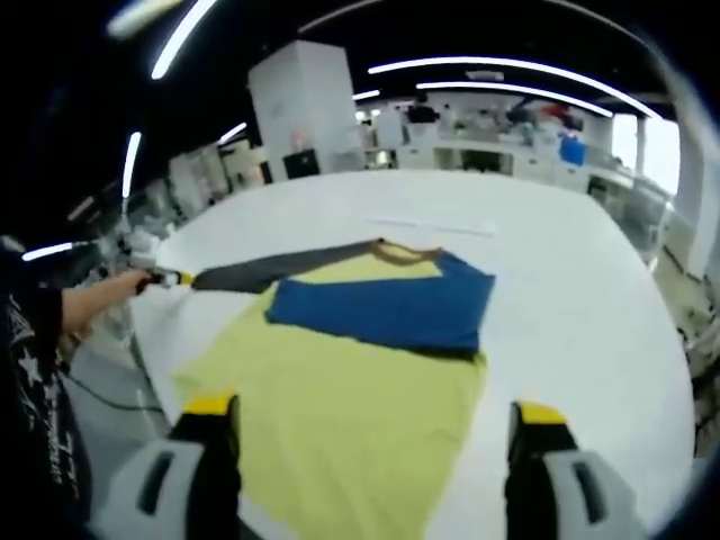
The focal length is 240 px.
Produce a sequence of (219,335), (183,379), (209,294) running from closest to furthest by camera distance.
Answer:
1. (183,379)
2. (219,335)
3. (209,294)

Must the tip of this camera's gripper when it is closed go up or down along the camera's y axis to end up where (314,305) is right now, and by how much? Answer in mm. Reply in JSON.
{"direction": "up", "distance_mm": 36}

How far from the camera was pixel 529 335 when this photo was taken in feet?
0.77

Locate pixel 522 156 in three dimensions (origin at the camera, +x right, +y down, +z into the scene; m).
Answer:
(1.420, -1.255, 1.594)

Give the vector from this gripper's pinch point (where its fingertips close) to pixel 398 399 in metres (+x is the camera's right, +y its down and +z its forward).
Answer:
(0.017, 0.049, 0.083)

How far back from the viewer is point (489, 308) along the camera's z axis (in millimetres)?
280

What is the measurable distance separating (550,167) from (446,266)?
2.22 metres

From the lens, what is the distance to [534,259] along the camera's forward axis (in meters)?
0.34

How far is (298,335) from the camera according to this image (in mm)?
301

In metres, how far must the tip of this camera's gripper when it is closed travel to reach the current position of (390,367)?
0.12

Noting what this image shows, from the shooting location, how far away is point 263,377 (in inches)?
9.98

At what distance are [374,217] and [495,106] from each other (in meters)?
6.32

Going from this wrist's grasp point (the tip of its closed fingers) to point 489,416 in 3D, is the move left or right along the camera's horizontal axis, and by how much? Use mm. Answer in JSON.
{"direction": "right", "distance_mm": 99}

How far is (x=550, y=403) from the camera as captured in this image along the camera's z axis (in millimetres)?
163

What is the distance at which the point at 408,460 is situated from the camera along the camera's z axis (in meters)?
0.16

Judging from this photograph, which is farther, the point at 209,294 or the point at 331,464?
the point at 209,294

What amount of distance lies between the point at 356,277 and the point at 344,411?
218 mm

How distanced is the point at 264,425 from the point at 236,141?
6.50 m

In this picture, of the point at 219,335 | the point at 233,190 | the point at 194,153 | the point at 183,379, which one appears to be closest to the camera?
the point at 183,379

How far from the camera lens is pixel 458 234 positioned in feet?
1.47

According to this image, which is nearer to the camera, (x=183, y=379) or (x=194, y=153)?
(x=183, y=379)

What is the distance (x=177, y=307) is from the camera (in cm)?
42.1

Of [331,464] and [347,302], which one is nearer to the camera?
[331,464]

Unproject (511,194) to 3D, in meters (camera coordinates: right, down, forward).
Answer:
(0.452, -0.313, 0.611)

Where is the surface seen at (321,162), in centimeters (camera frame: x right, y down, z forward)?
(-58.4, -156.5, 251.7)

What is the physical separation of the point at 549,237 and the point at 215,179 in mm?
6604

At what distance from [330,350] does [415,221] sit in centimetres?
37.0
